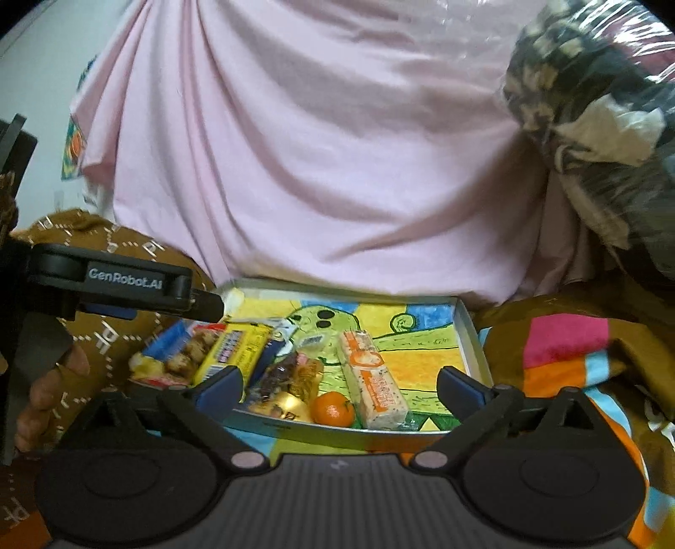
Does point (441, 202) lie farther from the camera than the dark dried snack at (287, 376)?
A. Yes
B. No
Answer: A.
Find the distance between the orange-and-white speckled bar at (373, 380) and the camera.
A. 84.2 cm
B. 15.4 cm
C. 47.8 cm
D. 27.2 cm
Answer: D.
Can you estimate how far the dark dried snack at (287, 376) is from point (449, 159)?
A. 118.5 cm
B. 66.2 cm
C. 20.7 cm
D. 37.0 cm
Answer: D.
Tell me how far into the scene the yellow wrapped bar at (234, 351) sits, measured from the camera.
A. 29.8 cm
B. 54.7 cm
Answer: A.
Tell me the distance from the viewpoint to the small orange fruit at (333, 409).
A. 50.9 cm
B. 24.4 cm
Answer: B.
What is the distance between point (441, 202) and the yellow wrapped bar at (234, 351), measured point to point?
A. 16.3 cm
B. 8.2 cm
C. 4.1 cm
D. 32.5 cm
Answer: D.
